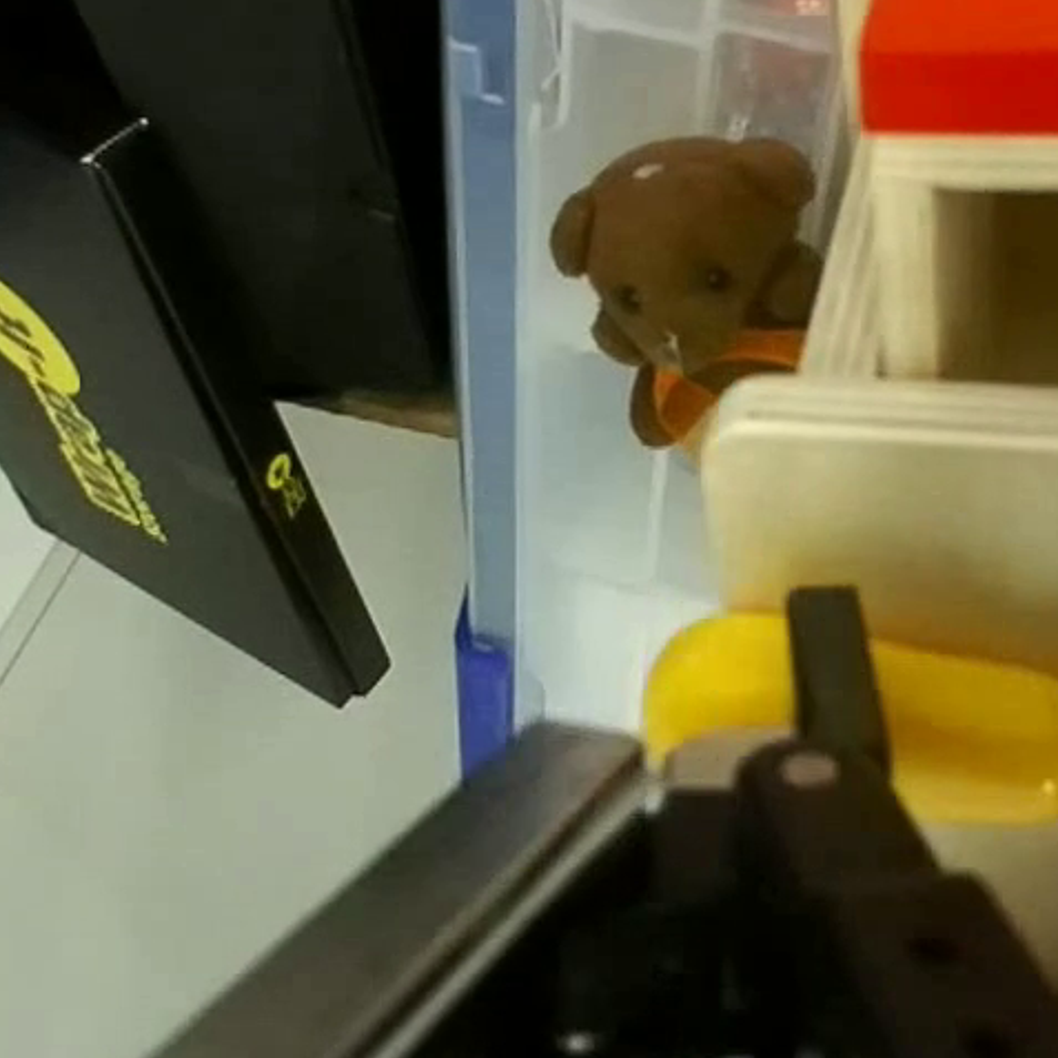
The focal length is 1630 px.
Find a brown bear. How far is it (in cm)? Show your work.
Location: (670, 234)
Edges: (593, 326), (794, 232)
Apparent size = √((794 - 593)² + (326 - 232)²) = 222 px
Actual size ≈ 3.7 cm
Distance from the camera = focal length · actual size / apparent size = 1630 · 3.7 / 222 = 27.2 cm
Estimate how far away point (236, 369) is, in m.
0.437
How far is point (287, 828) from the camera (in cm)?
114.4
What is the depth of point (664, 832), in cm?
11.8
